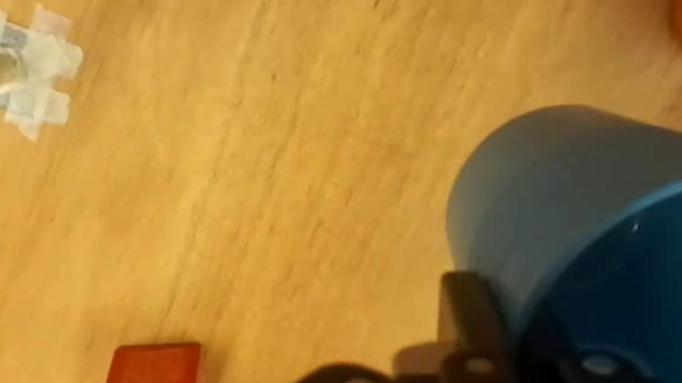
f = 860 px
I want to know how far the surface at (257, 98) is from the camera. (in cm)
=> 31.2
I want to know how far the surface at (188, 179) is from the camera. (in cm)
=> 32.5
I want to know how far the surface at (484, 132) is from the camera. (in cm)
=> 32.2
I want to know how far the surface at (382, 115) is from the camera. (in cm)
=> 31.7
